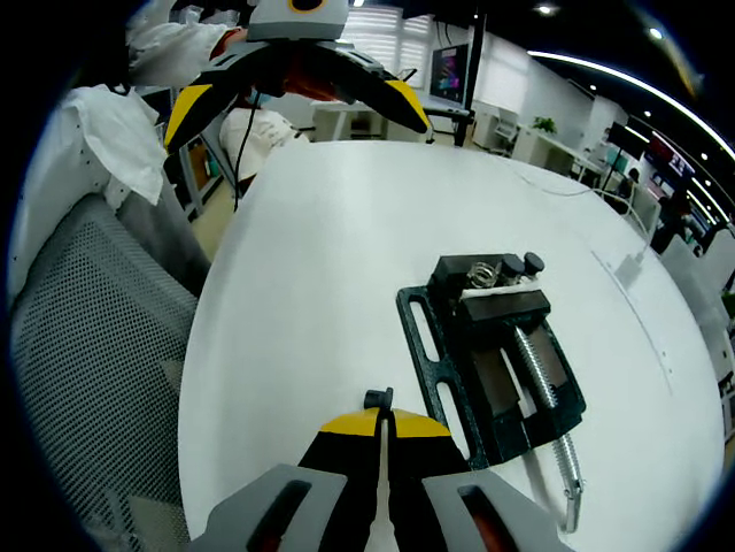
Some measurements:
How far off is point (527,117) from point (408,197)? Measure in meters. Just the number. 5.505
Looking at this photo, would you say point (585,282) is nearer to the camera than point (263,450)? (yes/no) No
Which of these two is further from the camera: point (310,231), point (527,117)? point (527,117)
Can you measure point (585,282) to point (263,450)? Measure in meters. Just the number. 0.398
Give the 3D distance separating point (236,216) and point (310,231). Measure in meters. Just the number. 0.120
Give me the depth of point (408,197). Measure in meters. Just the number. 0.324
